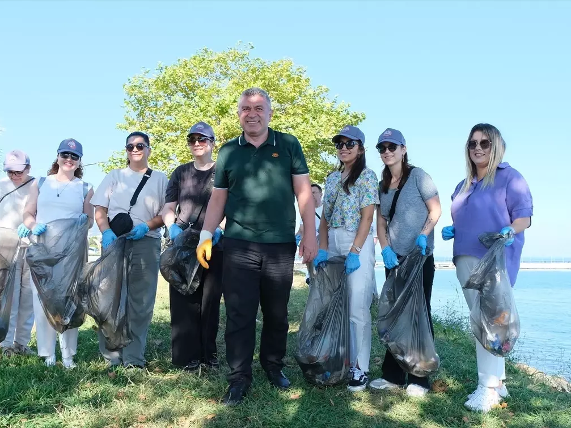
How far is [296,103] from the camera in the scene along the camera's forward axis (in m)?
19.3

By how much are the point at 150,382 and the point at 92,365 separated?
586mm

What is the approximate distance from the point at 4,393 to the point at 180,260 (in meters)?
1.41

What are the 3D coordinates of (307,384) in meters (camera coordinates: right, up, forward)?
(0.16, -1.22, 3.72)

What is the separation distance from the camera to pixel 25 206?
4.62 meters

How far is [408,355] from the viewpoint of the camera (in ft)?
11.4

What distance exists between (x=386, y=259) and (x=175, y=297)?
1.71 meters

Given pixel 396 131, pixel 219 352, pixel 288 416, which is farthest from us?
pixel 219 352

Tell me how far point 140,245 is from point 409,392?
7.60 feet

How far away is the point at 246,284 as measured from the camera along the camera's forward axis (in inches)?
137

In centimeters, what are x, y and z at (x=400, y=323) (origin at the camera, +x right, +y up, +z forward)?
(78, -74, 352)

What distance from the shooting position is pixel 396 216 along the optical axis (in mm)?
3759

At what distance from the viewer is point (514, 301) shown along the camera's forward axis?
322cm

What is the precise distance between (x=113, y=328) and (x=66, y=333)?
0.56 m

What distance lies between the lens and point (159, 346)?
5081mm

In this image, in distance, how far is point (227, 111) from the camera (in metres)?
16.5

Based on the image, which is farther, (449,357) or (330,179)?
(449,357)

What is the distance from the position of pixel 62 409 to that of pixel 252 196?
1.78m

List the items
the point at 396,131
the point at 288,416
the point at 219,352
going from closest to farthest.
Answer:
the point at 288,416 → the point at 396,131 → the point at 219,352

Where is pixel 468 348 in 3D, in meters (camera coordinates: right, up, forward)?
(1.92, -1.41, 5.45)

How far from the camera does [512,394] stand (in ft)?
12.0

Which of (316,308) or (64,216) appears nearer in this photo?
(316,308)
